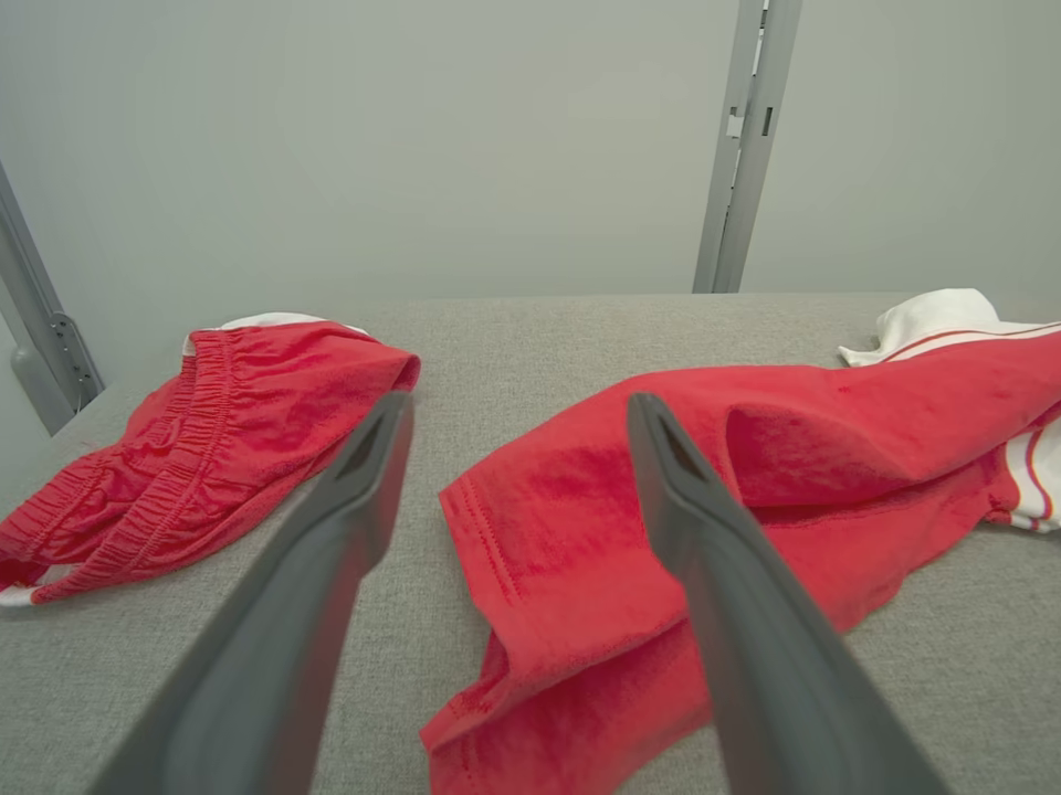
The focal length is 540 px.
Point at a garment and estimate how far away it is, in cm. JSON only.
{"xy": [237, 432], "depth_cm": 27.0}
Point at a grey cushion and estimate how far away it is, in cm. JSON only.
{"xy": [1028, 653], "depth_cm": 19.9}
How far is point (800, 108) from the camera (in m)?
0.69
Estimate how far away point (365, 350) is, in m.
0.32
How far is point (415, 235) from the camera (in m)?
0.76
